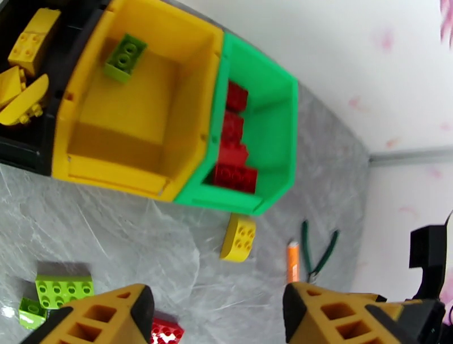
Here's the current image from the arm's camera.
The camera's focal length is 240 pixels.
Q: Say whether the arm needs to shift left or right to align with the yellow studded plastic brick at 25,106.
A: left
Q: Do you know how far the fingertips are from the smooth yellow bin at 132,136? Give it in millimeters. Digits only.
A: 195
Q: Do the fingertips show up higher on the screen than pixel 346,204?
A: no
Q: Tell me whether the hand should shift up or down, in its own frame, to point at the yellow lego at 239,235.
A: down
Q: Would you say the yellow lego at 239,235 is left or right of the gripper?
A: right
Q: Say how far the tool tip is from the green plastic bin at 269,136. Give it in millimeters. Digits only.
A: 237
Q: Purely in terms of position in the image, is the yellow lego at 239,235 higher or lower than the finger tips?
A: higher
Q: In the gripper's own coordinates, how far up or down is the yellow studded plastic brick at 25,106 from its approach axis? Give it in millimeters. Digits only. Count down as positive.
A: -73
